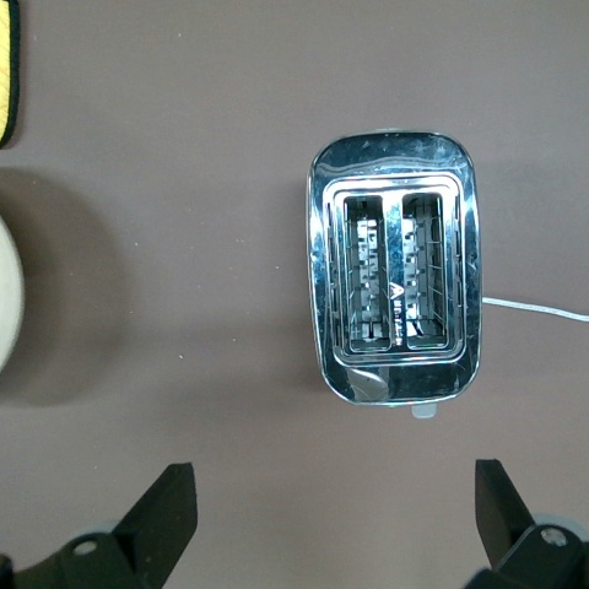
From the hand camera's perspective, the toaster near (393, 264) is offset from the gripper centerline by 6 cm up.
The approach depth from the fingertips to the toaster near (393, 264) is about 27 cm.
